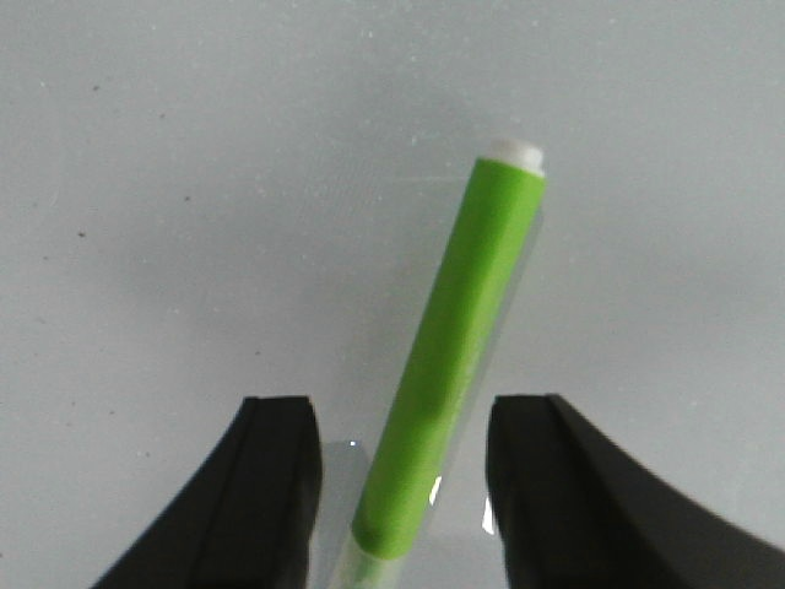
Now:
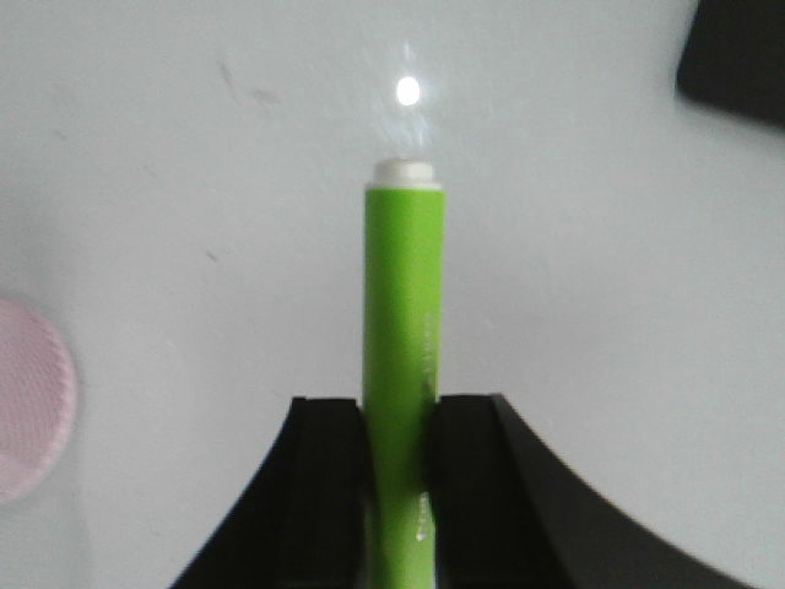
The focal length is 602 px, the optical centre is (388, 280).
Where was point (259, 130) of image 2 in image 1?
out of view
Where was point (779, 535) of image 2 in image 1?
out of view
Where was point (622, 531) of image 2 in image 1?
on the gripper
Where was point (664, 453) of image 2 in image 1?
[685, 161]
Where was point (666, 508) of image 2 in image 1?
[678, 241]
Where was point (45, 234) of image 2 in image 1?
out of view
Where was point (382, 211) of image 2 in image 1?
moved
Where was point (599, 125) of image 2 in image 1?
out of view
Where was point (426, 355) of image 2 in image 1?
moved
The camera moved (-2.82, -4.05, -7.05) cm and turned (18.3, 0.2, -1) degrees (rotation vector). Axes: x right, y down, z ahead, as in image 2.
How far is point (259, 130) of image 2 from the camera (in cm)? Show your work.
Same point in image 1: out of view, so can't triangulate
Estimated depth ≈ 24.8 cm
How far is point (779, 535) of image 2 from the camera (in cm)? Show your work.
Same point in image 1: out of view, so can't triangulate
Estimated depth ≈ 20.1 cm
